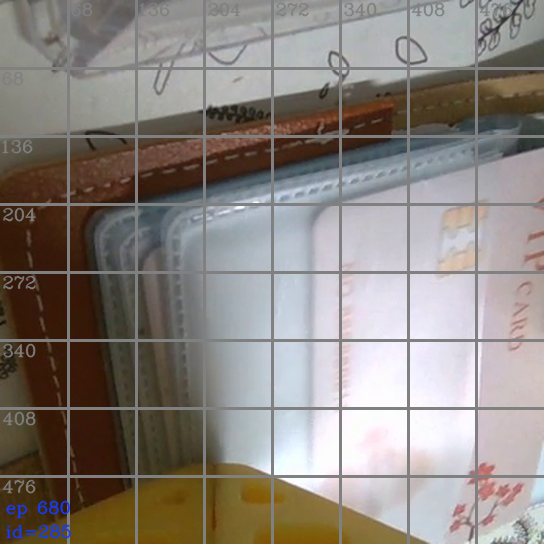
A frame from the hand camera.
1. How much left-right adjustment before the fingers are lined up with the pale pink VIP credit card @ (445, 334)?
3.8 cm right
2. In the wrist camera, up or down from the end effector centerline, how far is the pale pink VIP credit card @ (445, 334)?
2.0 cm up
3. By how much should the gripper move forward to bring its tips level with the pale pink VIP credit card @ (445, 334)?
1.5 cm
